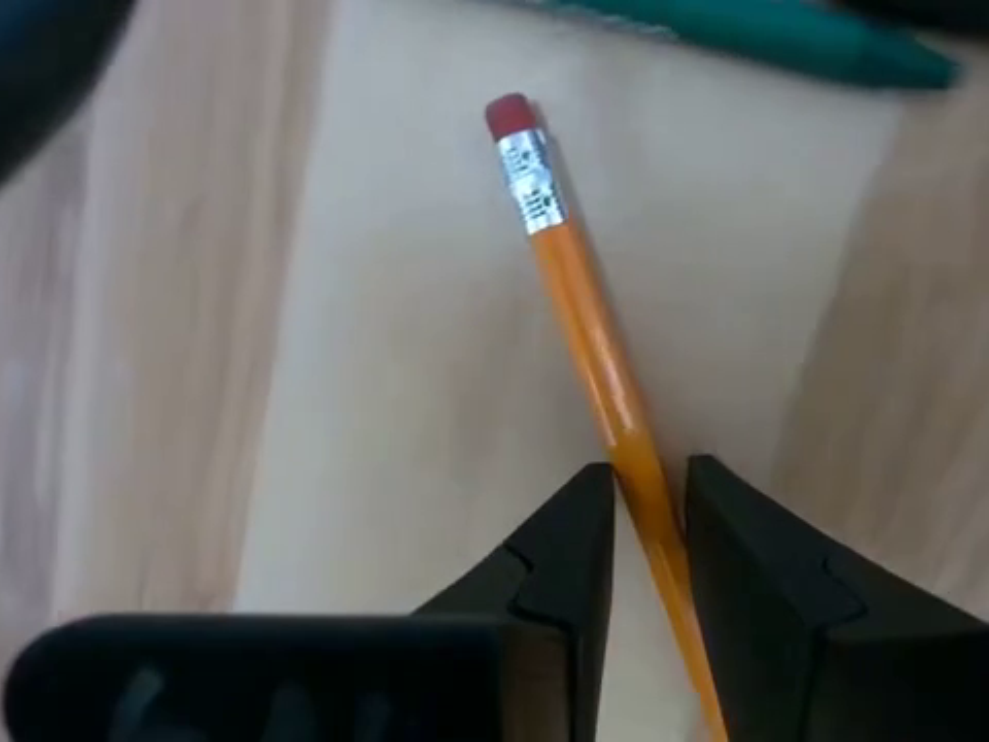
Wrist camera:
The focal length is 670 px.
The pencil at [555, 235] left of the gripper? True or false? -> true
